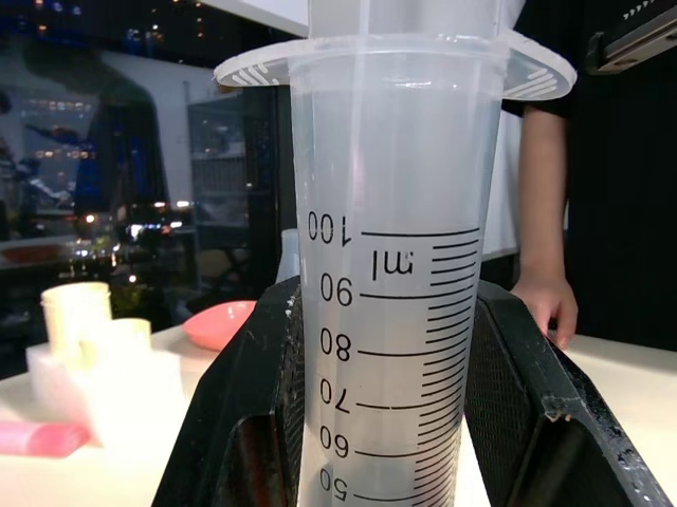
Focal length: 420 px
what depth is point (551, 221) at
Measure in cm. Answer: It's 60.7 centimetres away.
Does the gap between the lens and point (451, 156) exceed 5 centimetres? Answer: Yes
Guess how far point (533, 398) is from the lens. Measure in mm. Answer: The camera is 60 millimetres from point (533, 398).
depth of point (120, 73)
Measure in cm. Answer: 90.9 centimetres from the camera.
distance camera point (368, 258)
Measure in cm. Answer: About 6.7 centimetres.
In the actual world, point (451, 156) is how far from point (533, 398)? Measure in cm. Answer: Approximately 3.8 centimetres.
